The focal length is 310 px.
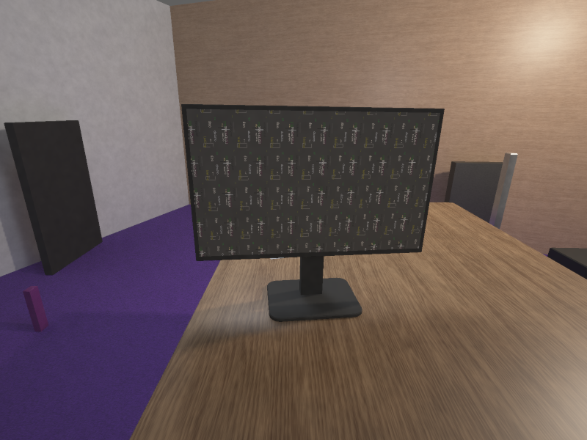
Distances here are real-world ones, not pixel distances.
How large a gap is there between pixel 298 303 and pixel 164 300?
6.011ft

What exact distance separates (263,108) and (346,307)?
483mm

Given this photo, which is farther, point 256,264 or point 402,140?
point 256,264

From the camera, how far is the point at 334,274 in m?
0.916

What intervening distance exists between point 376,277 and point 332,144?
43.0 centimetres

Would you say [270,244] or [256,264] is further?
[256,264]

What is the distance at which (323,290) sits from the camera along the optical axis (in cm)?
81.7

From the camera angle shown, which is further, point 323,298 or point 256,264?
point 256,264

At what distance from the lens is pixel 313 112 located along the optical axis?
644mm

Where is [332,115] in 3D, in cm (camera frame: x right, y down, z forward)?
(8.0, -21.6, 65.0)

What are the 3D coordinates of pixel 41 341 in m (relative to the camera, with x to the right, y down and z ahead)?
(-1.490, 0.718, 1.859)

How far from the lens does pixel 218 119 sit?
2.055 ft

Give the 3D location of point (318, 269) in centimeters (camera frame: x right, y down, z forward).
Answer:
(6.1, 12.2, 77.5)

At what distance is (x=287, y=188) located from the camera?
68.9cm

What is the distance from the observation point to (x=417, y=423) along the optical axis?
0.479m

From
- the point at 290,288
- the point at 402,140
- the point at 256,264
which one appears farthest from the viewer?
the point at 256,264

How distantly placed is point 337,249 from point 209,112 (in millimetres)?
414

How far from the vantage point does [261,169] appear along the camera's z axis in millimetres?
669

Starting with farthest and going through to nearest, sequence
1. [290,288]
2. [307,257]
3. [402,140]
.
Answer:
1. [290,288]
2. [307,257]
3. [402,140]

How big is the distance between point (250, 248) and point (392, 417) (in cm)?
42.2

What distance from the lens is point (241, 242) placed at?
2.352ft

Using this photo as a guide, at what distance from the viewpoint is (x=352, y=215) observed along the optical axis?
728 mm

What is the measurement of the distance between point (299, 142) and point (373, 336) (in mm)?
437
